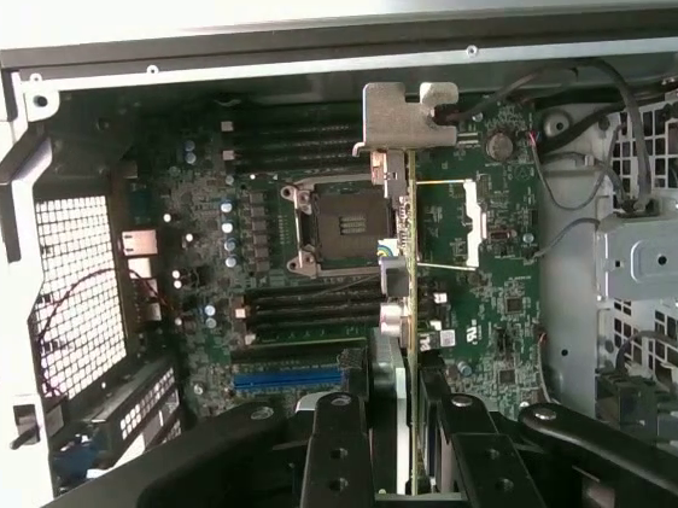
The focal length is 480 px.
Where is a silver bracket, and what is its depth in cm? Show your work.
Position in the image: (649, 257)
Edges: (666, 296), (669, 219)
Size in pixels = √((669 - 666)² + (296 - 219)²) = 77 px
True size ≈ 4.8 cm
Depth = focal length · true size / size in pixels = 480 · 4.8 / 77 = 29.9 cm
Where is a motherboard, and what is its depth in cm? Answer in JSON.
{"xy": [274, 221], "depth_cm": 35.8}
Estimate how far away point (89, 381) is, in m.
0.283
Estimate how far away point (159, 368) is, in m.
0.337
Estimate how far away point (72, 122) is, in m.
0.233
